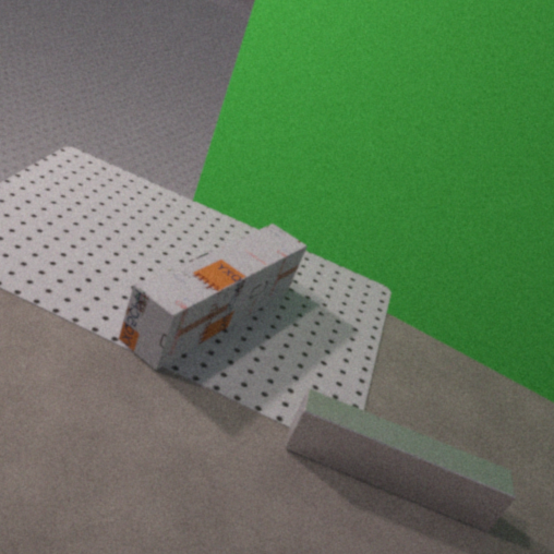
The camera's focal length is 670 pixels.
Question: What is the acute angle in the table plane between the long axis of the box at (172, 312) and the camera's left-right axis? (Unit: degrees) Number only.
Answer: 56

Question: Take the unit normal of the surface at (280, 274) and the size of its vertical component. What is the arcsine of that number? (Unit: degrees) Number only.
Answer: 0

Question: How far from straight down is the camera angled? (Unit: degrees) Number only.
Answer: 59

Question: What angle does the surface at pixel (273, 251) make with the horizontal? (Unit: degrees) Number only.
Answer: 0

